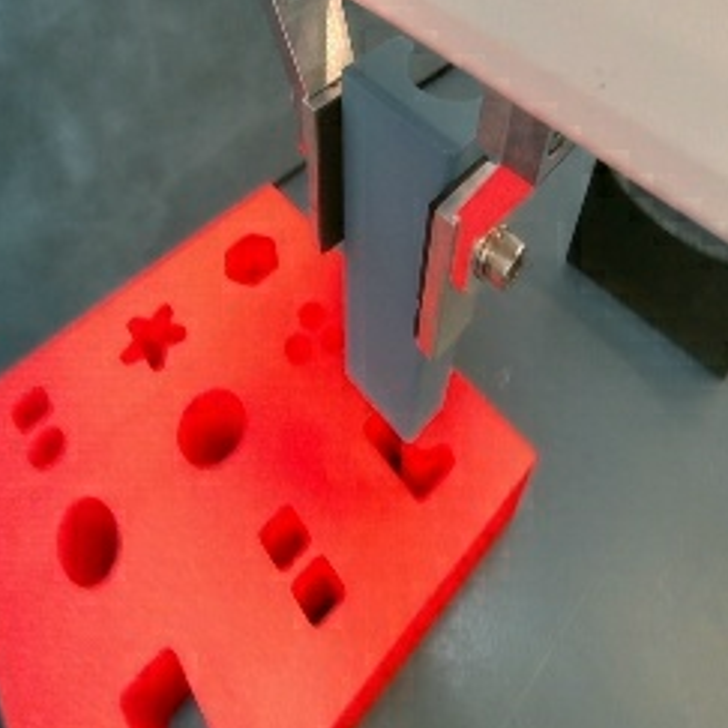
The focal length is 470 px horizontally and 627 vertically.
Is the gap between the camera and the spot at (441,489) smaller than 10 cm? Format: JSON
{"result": false}
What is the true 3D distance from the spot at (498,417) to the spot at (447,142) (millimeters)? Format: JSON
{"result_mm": 149}
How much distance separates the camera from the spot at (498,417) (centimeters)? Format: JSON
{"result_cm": 24.1}
